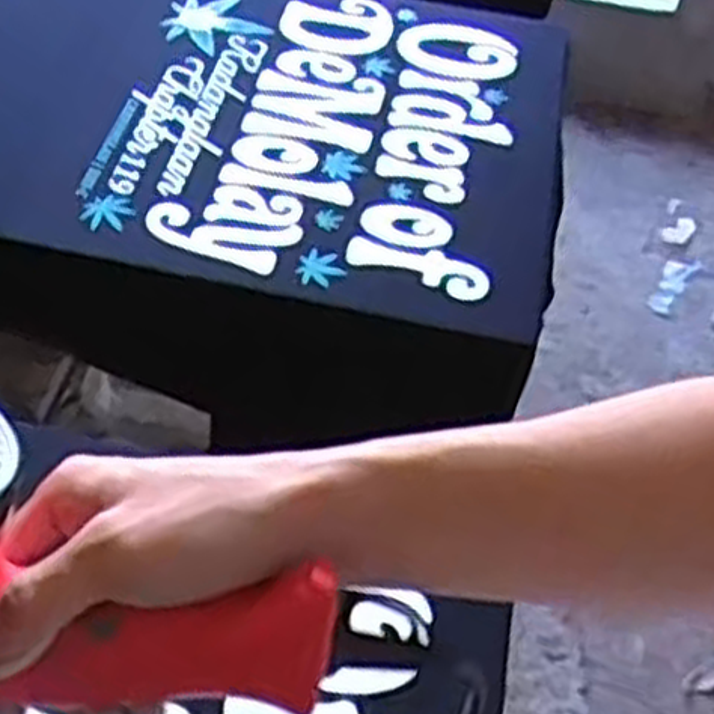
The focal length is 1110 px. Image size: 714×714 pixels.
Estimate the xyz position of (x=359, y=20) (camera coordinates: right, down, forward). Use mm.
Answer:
(3, -305, 976)

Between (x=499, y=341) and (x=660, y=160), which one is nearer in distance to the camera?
(x=499, y=341)

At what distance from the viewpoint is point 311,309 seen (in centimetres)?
77.7

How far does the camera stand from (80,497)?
390 millimetres

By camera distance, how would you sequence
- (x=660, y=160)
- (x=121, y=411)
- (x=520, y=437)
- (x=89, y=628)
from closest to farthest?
(x=89, y=628) → (x=520, y=437) → (x=121, y=411) → (x=660, y=160)

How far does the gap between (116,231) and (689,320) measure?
1511 mm

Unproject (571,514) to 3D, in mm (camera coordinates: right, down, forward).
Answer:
(77, 56, 414)

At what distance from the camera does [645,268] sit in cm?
216.0

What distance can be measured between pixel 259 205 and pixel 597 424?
0.44 m

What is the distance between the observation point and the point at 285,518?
386 mm

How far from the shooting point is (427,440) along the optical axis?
0.41 m

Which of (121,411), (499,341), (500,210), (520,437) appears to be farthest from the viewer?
(121,411)

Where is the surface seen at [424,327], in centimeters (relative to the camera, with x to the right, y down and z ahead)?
(4.6, -2.1, 76.6)

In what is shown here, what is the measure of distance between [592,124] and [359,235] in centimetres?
169.8

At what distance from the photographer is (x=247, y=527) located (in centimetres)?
38.0

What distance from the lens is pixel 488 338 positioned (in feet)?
2.46

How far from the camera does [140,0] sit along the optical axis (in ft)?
3.17

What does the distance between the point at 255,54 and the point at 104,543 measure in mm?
653

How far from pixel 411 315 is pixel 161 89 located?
1.015 feet

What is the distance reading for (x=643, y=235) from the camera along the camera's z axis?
7.271ft

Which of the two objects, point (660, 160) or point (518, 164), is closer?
point (518, 164)

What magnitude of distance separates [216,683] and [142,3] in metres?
0.73
